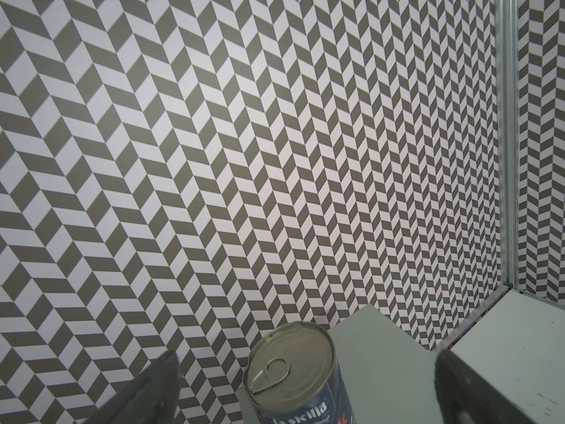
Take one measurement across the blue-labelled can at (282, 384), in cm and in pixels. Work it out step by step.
Physical size ≈ 6.8 cm
Edges: (248, 395), (339, 368)
Size in the image = √((339 − 248)² + (395 − 368)²) = 95 px
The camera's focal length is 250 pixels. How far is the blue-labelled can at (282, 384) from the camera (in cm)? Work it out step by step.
Depth = focal length × physical size ÷ size in the image = 250 × 6.8 ÷ 95 = 17.9 cm
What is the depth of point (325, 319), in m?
0.51
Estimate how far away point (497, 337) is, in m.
0.66
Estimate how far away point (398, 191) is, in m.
0.54
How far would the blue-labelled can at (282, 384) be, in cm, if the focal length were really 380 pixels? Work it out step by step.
Depth = focal length × physical size ÷ size in the image = 380 × 6.8 ÷ 95 = 27.2 cm
